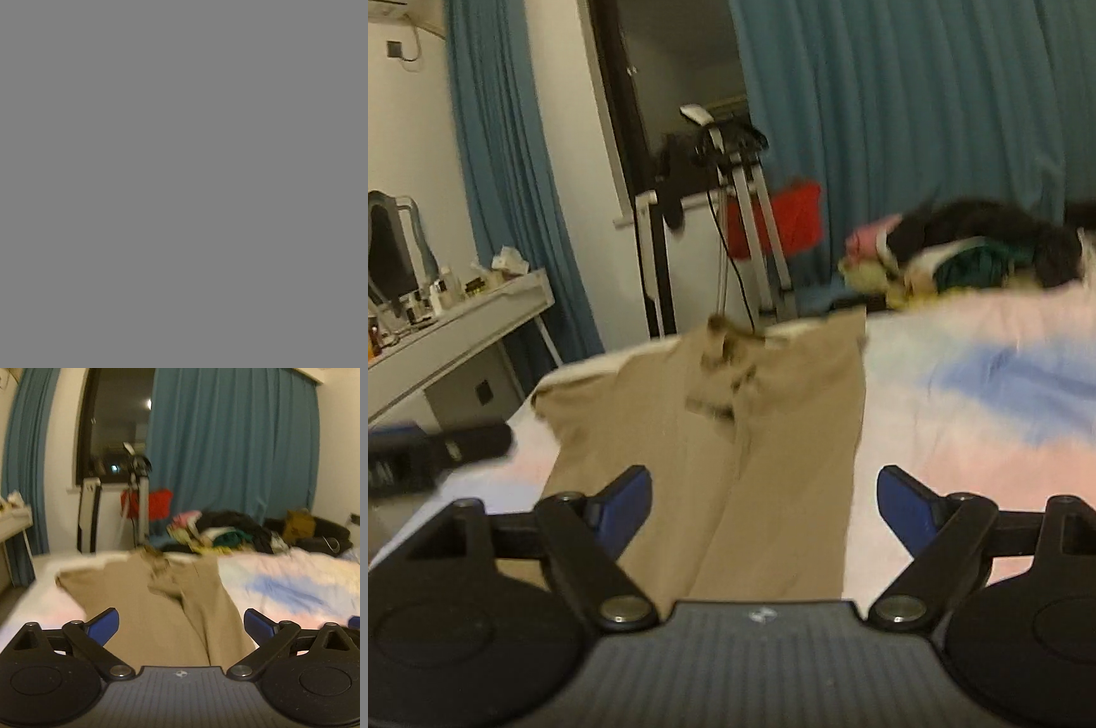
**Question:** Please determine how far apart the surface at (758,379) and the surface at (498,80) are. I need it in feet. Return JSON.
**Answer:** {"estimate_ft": 7}

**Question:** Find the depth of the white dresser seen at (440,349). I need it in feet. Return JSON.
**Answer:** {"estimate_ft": 4}

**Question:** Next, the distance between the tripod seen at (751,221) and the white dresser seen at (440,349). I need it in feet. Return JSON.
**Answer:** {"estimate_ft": 4}

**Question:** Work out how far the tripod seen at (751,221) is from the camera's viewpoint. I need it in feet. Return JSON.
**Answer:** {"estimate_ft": 4}

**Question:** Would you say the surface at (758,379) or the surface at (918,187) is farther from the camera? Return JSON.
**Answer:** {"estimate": "surface at (918,187)"}

